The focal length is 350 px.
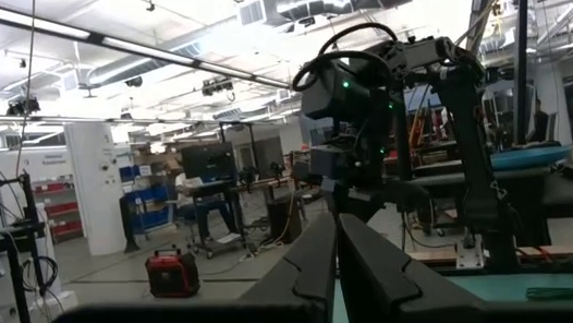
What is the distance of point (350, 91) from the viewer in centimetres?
39.4

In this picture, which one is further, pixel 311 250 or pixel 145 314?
pixel 311 250

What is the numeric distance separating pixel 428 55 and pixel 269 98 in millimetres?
4926

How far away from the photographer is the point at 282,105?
5.260 meters

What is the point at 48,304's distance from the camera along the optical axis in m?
2.788

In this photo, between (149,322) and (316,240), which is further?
(316,240)

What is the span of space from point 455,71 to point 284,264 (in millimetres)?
599

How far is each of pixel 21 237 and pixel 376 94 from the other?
123.70 inches

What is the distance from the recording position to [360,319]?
0.256 ft

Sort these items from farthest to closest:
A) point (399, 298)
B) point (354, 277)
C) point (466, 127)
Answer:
point (466, 127), point (354, 277), point (399, 298)

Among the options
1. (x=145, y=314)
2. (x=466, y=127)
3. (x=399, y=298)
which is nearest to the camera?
(x=145, y=314)

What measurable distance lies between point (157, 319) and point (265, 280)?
31mm

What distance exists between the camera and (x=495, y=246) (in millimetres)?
657

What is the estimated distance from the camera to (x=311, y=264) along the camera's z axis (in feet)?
0.233

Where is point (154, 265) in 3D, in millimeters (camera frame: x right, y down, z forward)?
(-1129, 892, 3061)

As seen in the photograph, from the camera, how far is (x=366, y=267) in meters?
0.072

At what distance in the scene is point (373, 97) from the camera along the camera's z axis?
1.380ft

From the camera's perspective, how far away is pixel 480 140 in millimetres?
601

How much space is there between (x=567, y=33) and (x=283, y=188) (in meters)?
3.955

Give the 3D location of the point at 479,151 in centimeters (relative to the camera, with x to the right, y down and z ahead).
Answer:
(34.2, -1.8, 60.4)

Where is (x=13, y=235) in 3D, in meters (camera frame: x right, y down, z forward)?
(-1.981, 0.536, 2.640)

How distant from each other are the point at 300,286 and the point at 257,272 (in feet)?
9.863

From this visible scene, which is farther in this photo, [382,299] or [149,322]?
[382,299]
